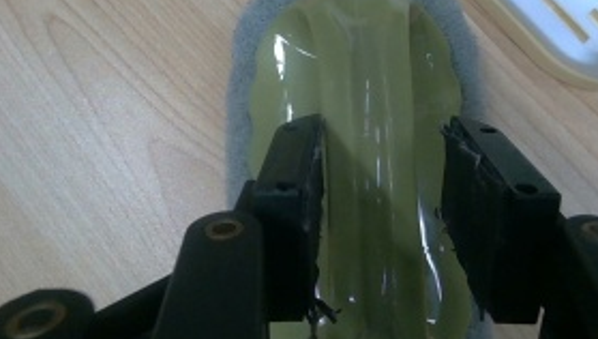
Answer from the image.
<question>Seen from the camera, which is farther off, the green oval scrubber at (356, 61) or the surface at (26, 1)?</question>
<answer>the surface at (26, 1)</answer>
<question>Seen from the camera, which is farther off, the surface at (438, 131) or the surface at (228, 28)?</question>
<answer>the surface at (228, 28)</answer>
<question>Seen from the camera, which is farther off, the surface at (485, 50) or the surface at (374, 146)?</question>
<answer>the surface at (485, 50)</answer>
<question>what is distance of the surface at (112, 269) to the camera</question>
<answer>about 16.2 cm</answer>
